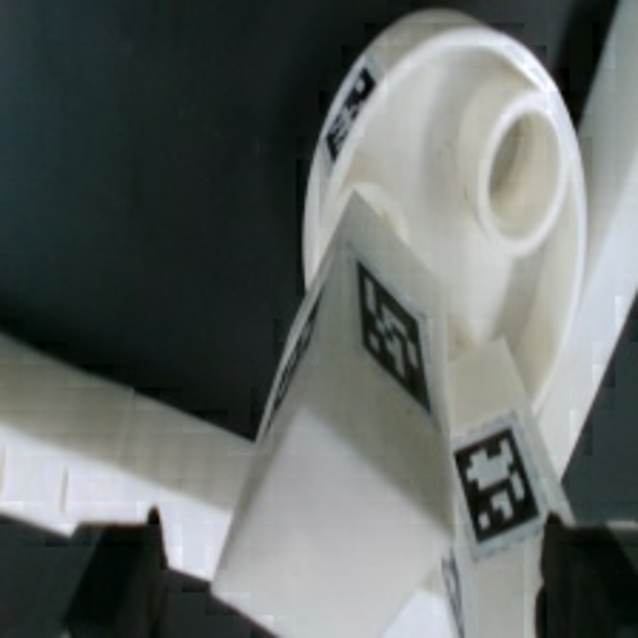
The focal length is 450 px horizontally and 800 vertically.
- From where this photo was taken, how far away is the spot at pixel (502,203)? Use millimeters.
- 169 mm.
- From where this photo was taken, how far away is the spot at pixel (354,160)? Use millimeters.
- 156 mm.
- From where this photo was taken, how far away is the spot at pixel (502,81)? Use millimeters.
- 154 mm.
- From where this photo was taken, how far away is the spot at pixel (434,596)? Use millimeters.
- 200 mm.
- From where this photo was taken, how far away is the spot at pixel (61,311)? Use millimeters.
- 174 mm.
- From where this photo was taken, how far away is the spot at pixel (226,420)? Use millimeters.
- 196 mm.
